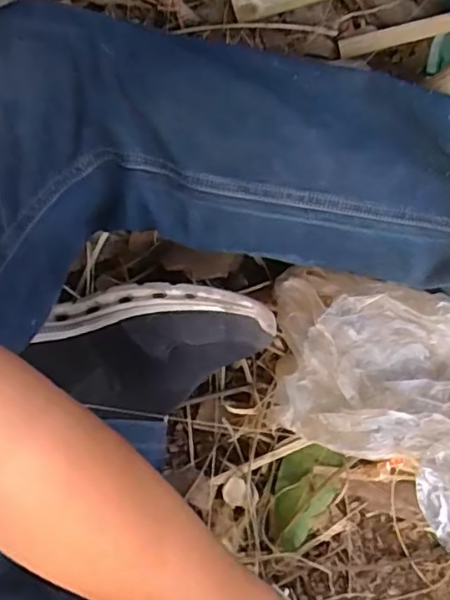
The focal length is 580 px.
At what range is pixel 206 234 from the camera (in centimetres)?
43.2

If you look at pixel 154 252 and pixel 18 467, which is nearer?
pixel 18 467

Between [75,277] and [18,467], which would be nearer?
[18,467]

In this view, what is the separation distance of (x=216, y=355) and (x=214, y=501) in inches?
4.85

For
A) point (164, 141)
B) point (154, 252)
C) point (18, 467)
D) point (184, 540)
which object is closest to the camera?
point (18, 467)

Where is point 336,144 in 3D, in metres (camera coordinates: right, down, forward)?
(0.081, -0.114, 0.415)

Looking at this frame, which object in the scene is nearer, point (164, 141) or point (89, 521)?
point (89, 521)

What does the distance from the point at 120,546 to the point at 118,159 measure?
0.758 ft

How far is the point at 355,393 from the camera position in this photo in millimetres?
435

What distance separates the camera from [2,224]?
1.231 ft

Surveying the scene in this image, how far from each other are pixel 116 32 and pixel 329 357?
0.889 feet

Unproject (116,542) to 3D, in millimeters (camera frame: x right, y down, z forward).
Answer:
(-51, 117, 291)

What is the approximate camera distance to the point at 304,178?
0.406 meters

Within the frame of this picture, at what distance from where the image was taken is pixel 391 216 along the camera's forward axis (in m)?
0.415

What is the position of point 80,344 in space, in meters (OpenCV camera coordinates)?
(-0.104, 0.032, 0.440)

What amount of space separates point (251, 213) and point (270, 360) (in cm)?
14.5

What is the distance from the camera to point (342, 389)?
0.431m

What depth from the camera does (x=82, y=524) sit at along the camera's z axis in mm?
279

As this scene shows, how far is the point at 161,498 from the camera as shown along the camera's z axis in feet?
0.999

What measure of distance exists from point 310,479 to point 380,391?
0.086m

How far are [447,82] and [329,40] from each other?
156mm

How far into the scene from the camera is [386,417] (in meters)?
0.416

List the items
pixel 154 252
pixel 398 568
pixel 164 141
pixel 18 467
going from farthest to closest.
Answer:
pixel 154 252 > pixel 398 568 > pixel 164 141 > pixel 18 467
